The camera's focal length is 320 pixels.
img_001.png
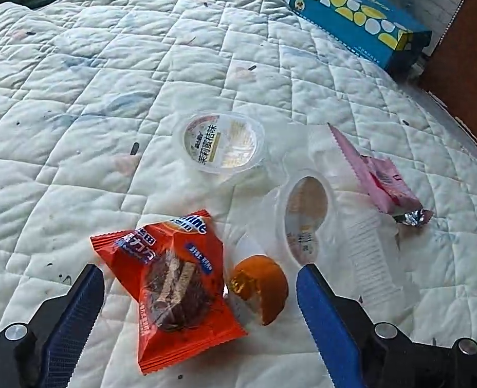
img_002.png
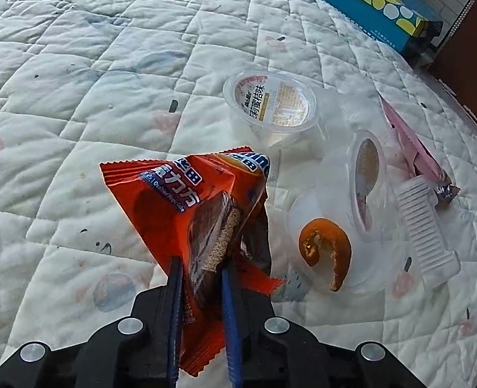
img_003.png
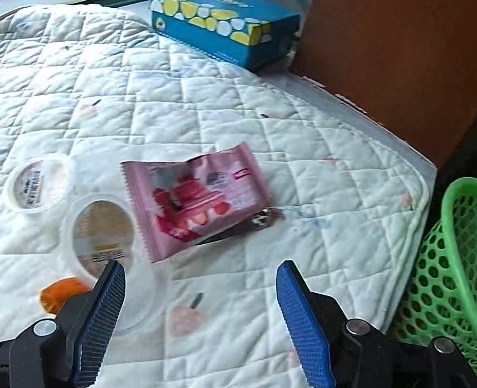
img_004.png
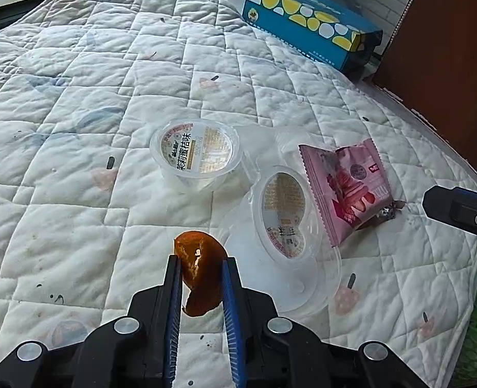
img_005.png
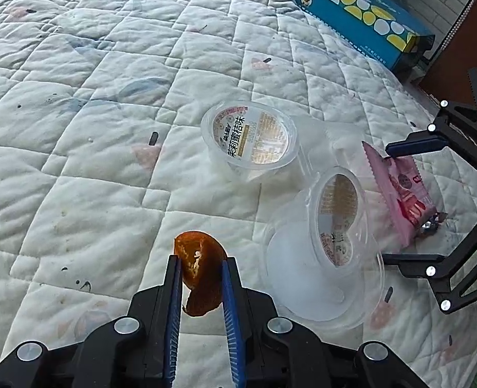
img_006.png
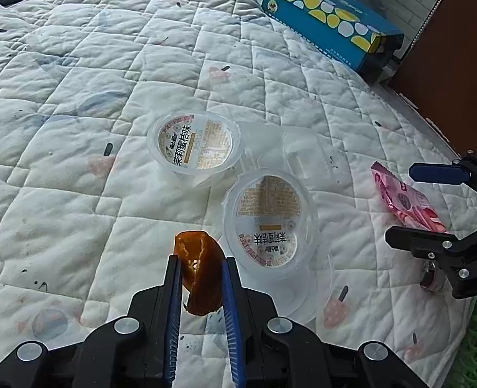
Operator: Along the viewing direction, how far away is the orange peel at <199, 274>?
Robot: 11.6 cm.
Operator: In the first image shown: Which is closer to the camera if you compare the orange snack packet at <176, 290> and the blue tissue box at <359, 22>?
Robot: The orange snack packet.
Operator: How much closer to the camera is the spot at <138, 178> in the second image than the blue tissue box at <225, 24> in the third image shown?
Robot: 29.9 cm.
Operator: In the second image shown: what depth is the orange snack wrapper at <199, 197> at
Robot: 12.4 cm.
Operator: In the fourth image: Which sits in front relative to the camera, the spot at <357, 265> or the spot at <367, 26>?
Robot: The spot at <357, 265>.
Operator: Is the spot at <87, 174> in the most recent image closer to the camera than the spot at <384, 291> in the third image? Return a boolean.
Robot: True
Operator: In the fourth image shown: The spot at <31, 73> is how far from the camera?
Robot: 28.6 cm.
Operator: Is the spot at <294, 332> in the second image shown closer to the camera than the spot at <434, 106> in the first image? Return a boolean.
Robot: True
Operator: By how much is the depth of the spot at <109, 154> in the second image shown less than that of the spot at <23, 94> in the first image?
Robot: 6.5 cm.
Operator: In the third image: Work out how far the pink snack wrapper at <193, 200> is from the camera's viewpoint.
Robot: 25.3 cm.
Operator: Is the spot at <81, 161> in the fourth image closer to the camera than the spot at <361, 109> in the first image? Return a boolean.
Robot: True
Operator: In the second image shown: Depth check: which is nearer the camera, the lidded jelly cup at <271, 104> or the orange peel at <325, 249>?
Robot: The orange peel.
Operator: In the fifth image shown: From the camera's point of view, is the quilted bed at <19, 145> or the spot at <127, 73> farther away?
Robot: The spot at <127, 73>.
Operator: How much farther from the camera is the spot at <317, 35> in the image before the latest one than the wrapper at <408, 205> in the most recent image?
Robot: 14.8 cm.
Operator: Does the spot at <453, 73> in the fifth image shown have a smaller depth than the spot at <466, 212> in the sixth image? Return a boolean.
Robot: False
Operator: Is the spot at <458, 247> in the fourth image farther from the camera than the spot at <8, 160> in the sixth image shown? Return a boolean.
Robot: True
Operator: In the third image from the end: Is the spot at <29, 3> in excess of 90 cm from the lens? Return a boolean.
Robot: False
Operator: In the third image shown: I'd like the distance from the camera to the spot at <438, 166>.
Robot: 43.1 cm.
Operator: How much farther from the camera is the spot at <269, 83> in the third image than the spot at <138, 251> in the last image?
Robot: 26.8 cm.
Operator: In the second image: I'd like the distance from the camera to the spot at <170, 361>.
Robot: 6.8 cm.
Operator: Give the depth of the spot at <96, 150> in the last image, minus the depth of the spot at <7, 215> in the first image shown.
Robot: 4.3 cm.
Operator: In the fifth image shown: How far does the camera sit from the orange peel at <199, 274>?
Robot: 11.7 cm.
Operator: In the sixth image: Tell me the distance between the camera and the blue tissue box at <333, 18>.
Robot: 41.8 cm.
